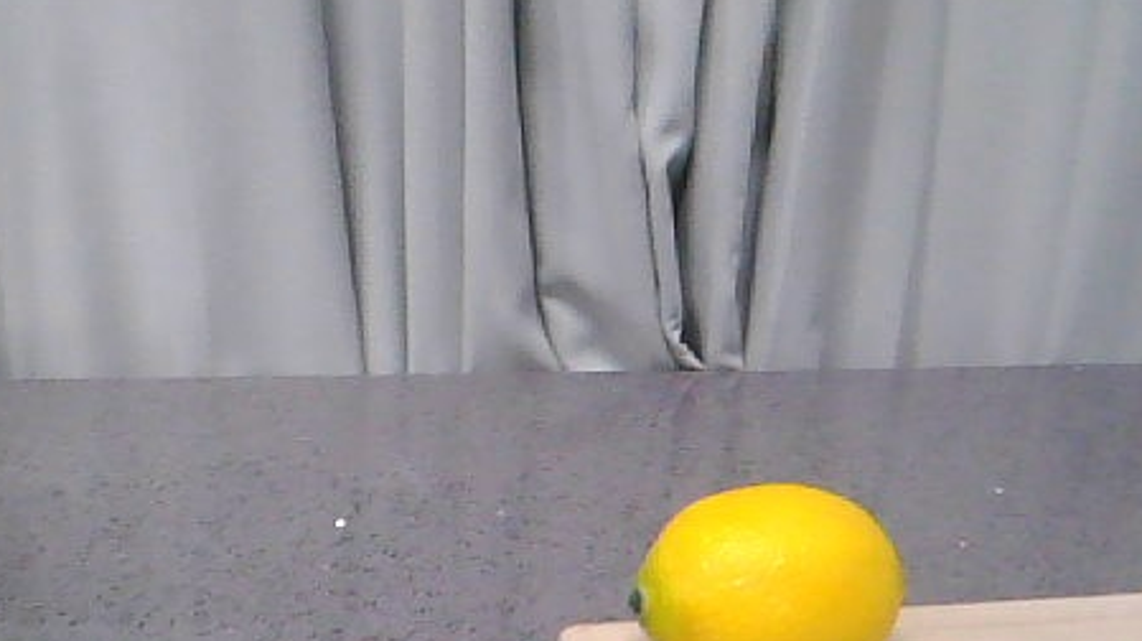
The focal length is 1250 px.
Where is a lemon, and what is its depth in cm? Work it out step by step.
Position in the image: (771, 583)
Opposite edges: (653, 545), (892, 625)
Size in pixels = sqrt((892 - 653)^2 + (625 - 545)^2) = 252 px
Real size ≈ 7.8 cm
Distance from the camera = focal length * real size / size in pixels = 1250 * 7.8 / 252 = 38.7 cm
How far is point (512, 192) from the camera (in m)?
0.705
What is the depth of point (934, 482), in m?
0.620
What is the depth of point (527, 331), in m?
0.746
